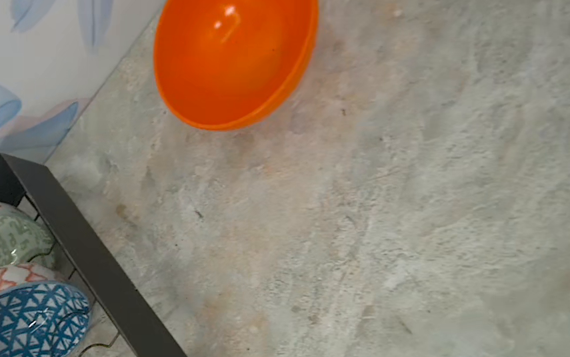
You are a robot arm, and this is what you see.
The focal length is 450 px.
What's the camera depth reading for the spot at pixel (133, 342)? [centimetres]
26.7
So how far away from us is the spot at pixel (467, 73) in this picture? [centimetres]
30.5
Depth-wise, the spot at pixel (241, 296) or the spot at pixel (143, 151): which comes first?
spot at pixel (241, 296)
What's the range from the camera to the spot at pixel (11, 177)? [centimetres]
35.2
